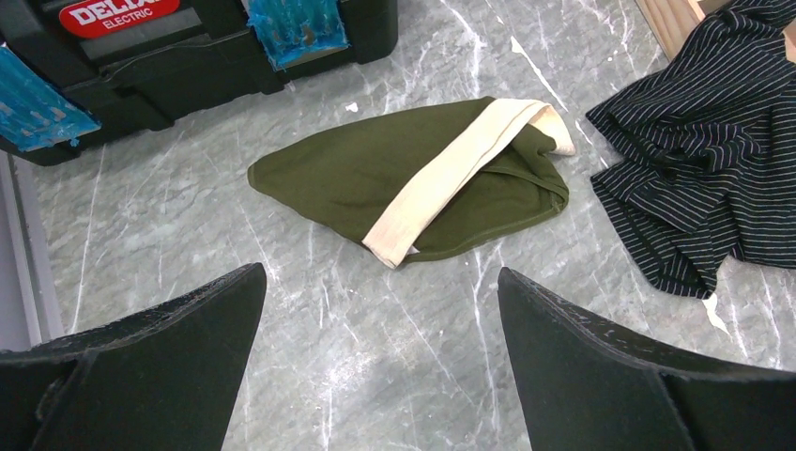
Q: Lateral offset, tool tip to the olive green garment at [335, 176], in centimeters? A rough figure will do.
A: 5 centimeters left
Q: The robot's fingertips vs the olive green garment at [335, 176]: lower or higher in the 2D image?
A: lower
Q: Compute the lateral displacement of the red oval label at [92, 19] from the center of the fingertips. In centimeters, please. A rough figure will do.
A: 21 centimeters left
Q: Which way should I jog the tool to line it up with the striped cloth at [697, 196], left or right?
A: right
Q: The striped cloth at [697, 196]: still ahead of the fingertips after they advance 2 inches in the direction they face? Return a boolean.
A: true
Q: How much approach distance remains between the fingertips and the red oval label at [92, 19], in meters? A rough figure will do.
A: 0.20 meters
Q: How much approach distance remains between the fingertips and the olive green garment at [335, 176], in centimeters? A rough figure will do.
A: 17 centimeters
